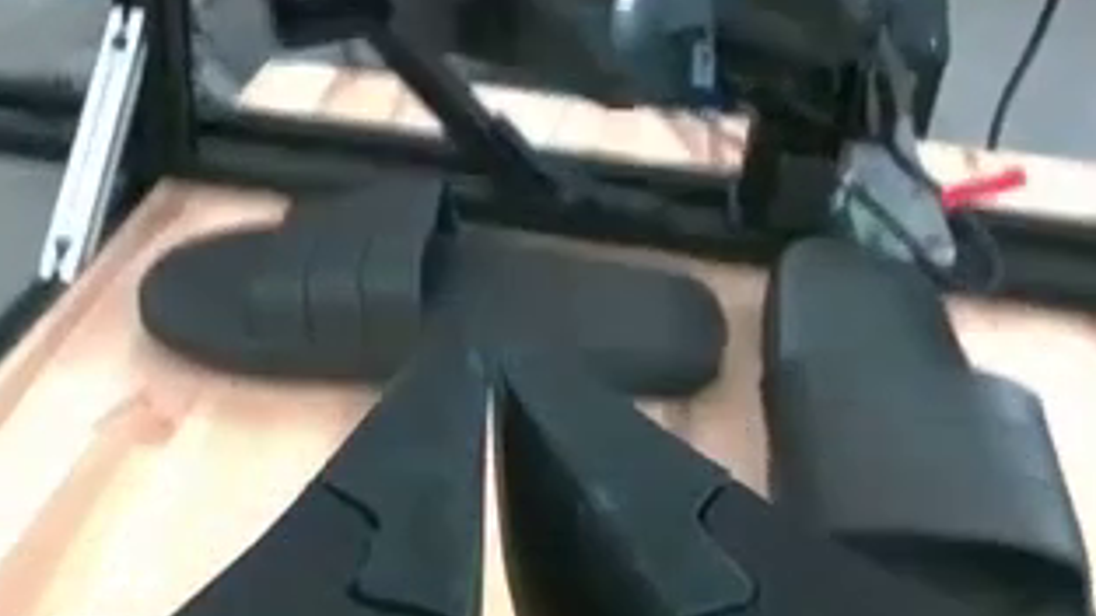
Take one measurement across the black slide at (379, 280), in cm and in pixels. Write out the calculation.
Actual size ~ 27.0 cm
Edges: (153, 270), (712, 296)
Apparent size = sqrt((712 - 153)**2 + (296 - 270)**2) = 560 px
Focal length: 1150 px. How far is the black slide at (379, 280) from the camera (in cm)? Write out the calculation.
Depth = focal length * actual size / apparent size = 1150 * 27.0 / 560 = 55.4 cm
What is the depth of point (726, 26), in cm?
55.7
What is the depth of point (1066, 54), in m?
3.10
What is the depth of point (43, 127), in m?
0.71
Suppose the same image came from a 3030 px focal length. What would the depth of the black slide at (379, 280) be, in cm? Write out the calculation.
Depth = focal length * actual size / apparent size = 3030 * 27.0 / 560 = 146.1 cm
